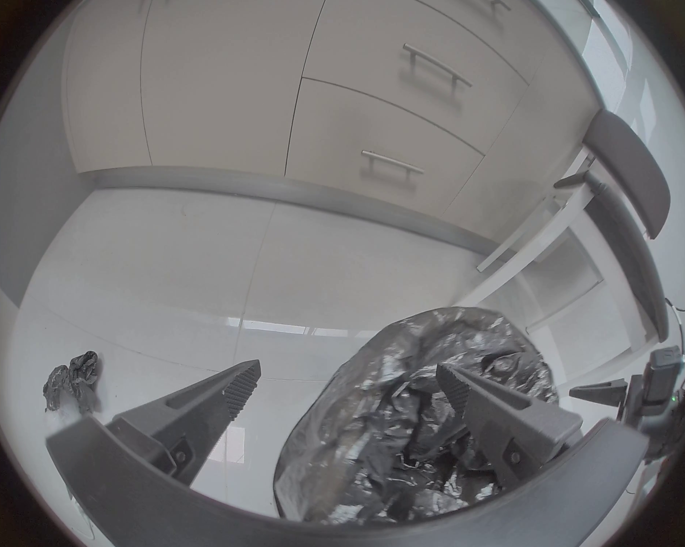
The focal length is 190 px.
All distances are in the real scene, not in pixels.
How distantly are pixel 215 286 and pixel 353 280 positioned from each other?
295mm

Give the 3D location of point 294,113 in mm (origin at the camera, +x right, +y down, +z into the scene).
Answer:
(-97, -319, 298)

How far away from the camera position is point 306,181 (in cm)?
42.5

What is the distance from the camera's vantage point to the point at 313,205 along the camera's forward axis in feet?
1.79

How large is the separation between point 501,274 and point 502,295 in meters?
0.47

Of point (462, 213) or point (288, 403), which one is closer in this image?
point (288, 403)

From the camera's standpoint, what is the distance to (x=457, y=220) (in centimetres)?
52.6

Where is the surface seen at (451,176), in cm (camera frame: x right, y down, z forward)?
(28.0, -25.1, 41.0)

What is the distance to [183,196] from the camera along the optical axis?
1.416ft

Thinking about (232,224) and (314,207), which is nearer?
(232,224)

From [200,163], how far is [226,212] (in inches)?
5.67

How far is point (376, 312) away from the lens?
0.40 metres

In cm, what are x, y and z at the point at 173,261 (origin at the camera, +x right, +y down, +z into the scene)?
(-36.1, -2.5, 31.9)

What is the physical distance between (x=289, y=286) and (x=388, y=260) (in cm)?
27.6

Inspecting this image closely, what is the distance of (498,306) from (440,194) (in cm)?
46.4

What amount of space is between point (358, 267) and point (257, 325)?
0.874 feet

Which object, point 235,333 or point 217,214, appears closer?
point 235,333

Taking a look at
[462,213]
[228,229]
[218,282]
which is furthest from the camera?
[462,213]

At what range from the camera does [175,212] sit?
392 mm

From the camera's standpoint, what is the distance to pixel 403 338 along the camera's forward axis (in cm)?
10.2

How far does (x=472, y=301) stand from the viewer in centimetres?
36.0

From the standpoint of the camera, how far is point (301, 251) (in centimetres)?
43.9

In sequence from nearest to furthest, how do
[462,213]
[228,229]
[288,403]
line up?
[288,403] < [228,229] < [462,213]
